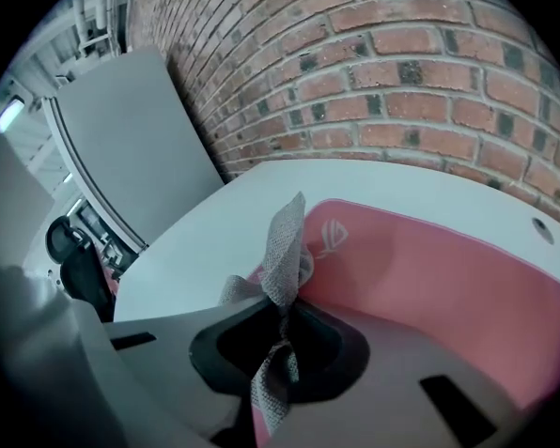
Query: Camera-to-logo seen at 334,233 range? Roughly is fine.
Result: 6 in.
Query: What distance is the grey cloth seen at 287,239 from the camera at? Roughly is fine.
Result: 4 in.
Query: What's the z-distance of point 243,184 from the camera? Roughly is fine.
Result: 15 in.
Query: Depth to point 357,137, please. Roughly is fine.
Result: 10 in.
